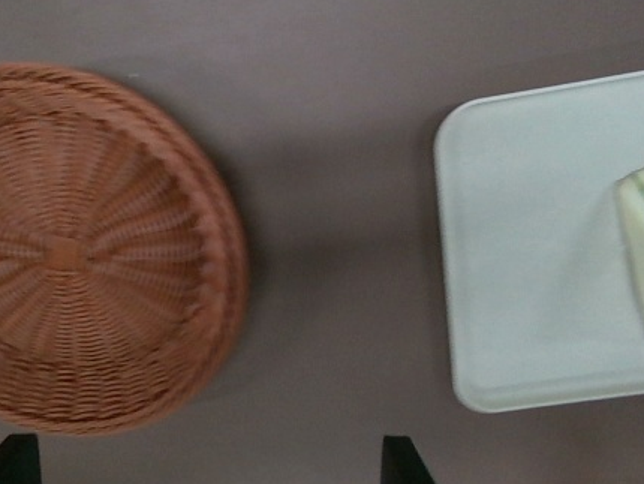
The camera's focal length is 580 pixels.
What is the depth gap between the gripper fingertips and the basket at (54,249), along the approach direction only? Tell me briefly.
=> 31.3 centimetres.
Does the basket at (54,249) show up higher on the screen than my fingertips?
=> Yep.
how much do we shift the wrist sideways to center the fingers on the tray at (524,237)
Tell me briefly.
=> Just about 22.4 centimetres right.
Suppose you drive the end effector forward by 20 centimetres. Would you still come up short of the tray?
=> Yep.
